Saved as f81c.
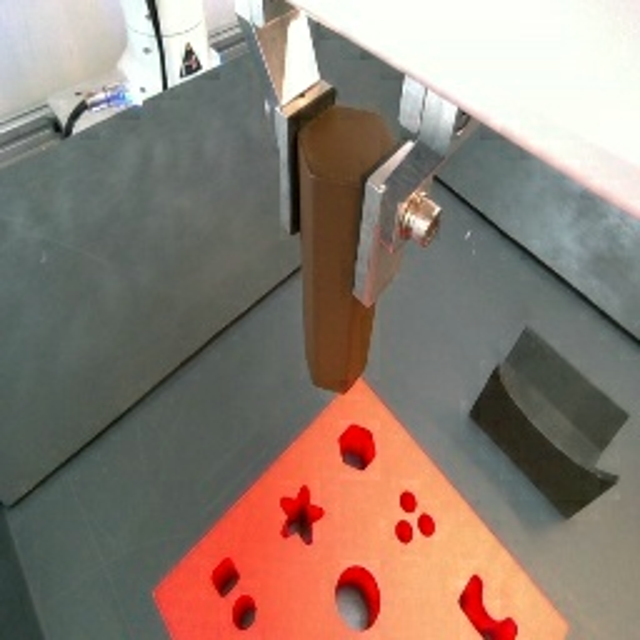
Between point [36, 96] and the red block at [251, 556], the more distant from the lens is point [36, 96].
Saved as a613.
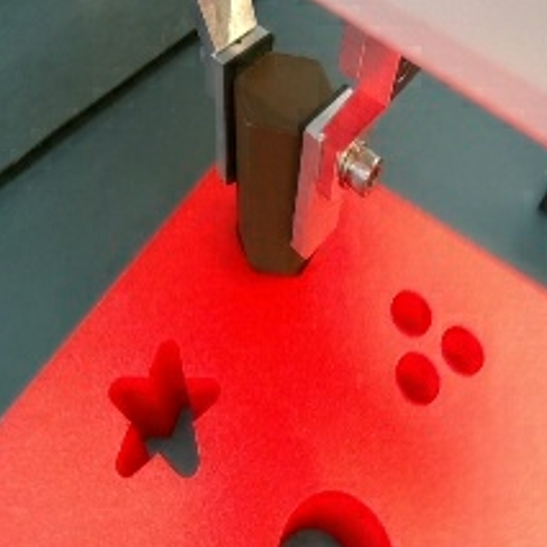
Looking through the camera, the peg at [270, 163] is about 12.4 cm away.
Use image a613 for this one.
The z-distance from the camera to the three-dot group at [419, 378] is 14.9 cm.
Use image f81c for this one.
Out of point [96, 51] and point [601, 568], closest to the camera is point [601, 568].
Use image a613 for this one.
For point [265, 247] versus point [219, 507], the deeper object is point [265, 247].
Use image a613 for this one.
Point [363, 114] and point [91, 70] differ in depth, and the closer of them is point [363, 114].
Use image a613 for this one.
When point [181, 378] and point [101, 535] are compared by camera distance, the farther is point [181, 378].
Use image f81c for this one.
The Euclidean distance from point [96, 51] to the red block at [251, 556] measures 66.5 cm.
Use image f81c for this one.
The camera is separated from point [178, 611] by 29.5 cm.
